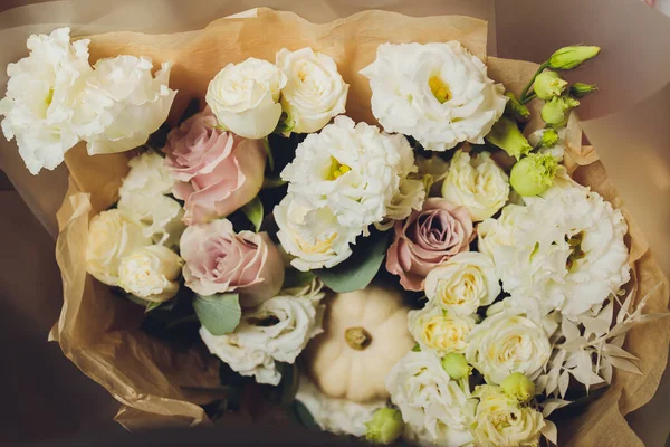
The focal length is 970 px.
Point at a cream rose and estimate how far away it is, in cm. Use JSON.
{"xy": [507, 346], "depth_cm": 59.9}
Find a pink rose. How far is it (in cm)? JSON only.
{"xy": [212, 168], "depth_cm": 60.4}
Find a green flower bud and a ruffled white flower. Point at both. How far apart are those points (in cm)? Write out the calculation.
Green flower bud: pixel (572, 56), depth ≈ 55.9 cm
Ruffled white flower: pixel (433, 93), depth ≈ 57.5 cm
Gap across the image ≈ 8.0 cm
Depth gap = 57.5 − 55.9 = 1.6 cm
Distance = √(gap across the image² + depth gap²) = √(8.0² + 1.6²) = 8.2 cm
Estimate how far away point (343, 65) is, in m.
0.605
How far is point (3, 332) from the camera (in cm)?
67.8
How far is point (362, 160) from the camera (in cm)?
56.2
